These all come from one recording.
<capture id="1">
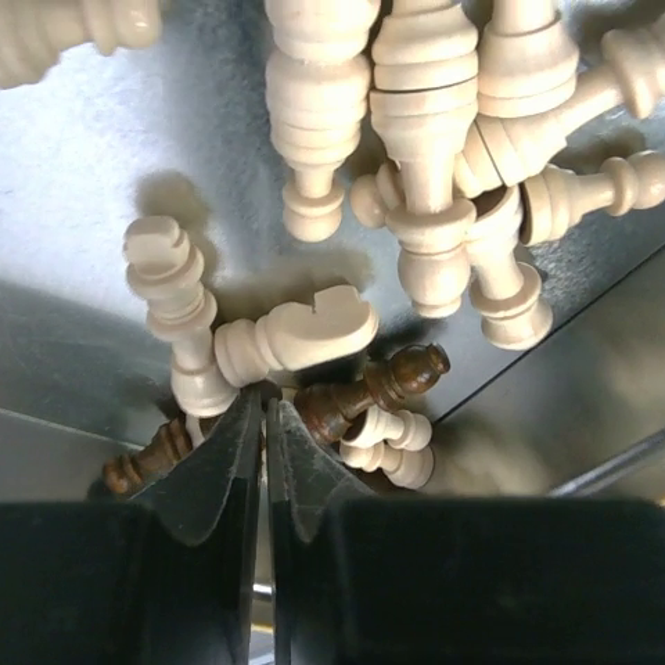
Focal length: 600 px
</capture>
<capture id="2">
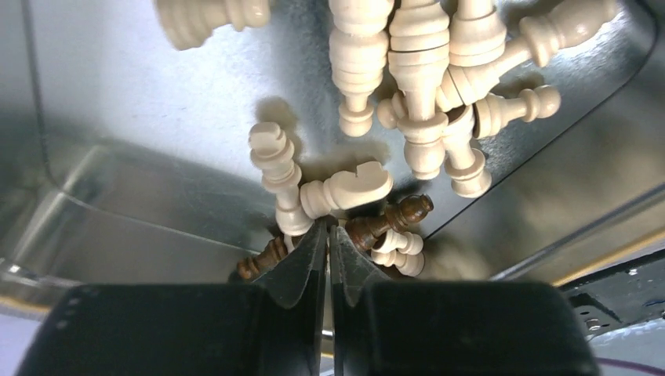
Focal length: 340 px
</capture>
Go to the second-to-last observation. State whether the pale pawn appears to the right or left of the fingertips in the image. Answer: right
